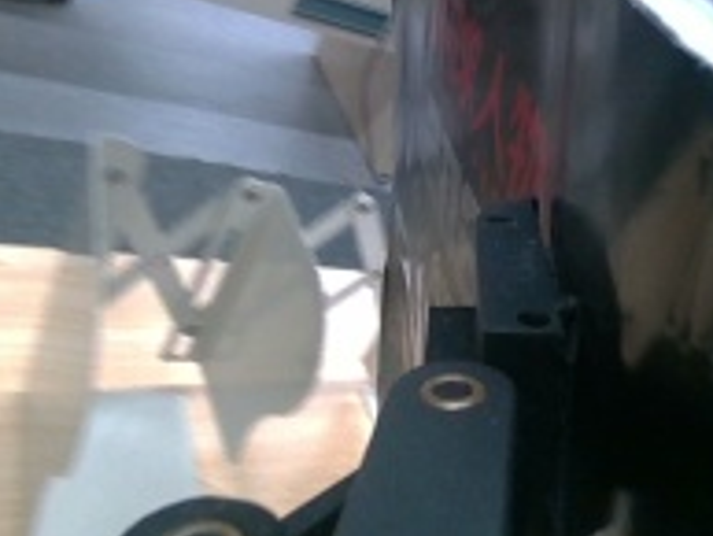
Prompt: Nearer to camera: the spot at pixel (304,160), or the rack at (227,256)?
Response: The closer one is the rack at (227,256).

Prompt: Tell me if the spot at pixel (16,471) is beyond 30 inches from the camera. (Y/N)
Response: N

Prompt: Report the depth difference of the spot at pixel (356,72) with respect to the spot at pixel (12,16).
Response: Around 11.1 inches, I think.

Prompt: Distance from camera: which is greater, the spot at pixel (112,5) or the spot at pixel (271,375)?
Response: The spot at pixel (112,5) is farther.

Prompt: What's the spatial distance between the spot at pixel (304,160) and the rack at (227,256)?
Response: Roughly 60.5 inches in a straight line.

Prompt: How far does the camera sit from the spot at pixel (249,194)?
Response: 16.3 inches, roughly.

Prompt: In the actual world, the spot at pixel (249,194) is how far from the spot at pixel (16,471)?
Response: 6.9 inches

